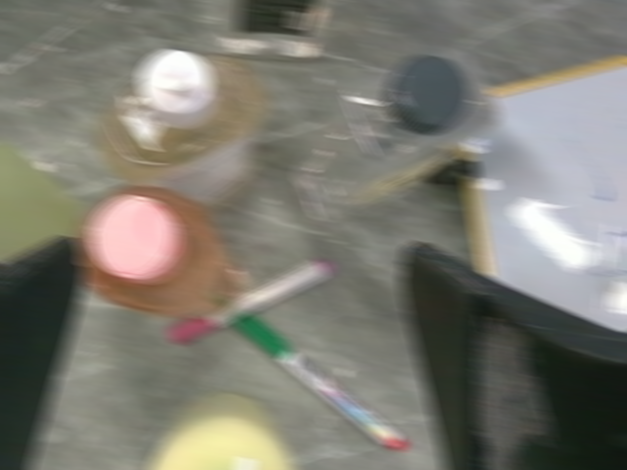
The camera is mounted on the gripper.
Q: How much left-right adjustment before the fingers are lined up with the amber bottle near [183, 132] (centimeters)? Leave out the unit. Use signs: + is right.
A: -3.4
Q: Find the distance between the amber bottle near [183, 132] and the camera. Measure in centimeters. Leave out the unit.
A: 25.7
